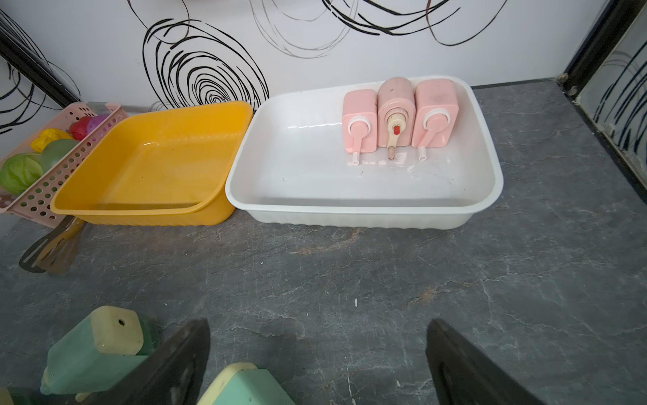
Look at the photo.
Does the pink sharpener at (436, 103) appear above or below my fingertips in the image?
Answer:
above
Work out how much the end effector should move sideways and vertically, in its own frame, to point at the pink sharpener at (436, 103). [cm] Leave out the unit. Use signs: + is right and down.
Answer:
[16.6, -6.1]
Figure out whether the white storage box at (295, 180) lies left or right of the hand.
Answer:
left
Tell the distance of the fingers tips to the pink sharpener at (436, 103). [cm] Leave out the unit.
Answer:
33.0
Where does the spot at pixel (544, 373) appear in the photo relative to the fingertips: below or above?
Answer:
below
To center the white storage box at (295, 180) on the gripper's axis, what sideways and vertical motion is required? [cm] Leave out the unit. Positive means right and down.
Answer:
[-4.1, 6.0]
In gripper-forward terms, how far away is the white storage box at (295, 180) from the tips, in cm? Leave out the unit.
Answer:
31.2
